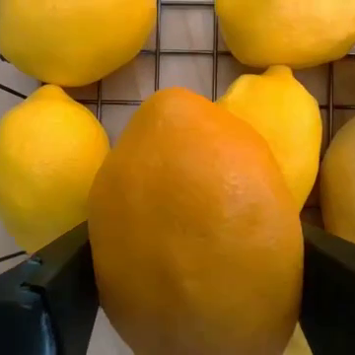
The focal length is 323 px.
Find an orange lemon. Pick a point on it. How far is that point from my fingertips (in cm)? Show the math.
Where the fingertips would meet: at (189, 233), depth ≈ 10.9 cm
Orange lemon: at (194, 227), depth ≈ 7.1 cm
Forward = object depth - fingertip depth = 7.1 - 10.9 = -3.8 cm
Right of the fingertips ≈ -0.3 cm
Down from the fingertips ≈ -0.8 cm
Straight-line distance = sqrt(forward^2 + right^2 + down^2) = sqrt((-3.8)^2 + (-0.3)^2 + (-0.8)^2) = 3.9 cm
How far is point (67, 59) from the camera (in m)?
0.12
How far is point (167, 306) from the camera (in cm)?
7.5
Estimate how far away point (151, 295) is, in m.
0.08
